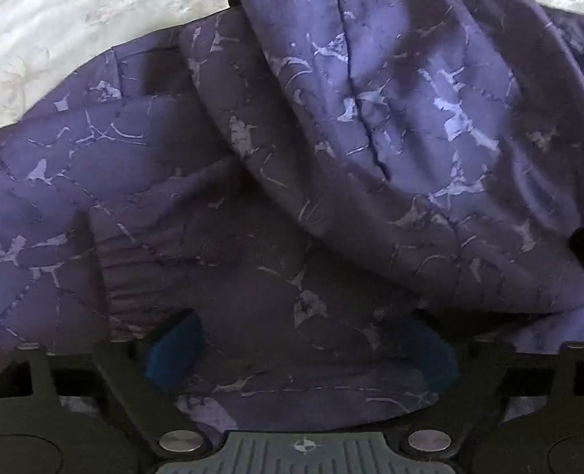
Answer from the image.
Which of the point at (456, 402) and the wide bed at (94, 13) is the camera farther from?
The wide bed at (94, 13) is deeper.
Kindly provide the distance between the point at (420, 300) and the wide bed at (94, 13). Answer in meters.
Roughly 0.304 m in a straight line.
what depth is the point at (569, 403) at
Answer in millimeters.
Depth: 62 mm.
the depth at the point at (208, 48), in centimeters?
19.8 cm, roughly.
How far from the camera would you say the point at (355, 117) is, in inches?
Maybe 6.9 in.
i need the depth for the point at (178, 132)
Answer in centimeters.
18.3 cm.
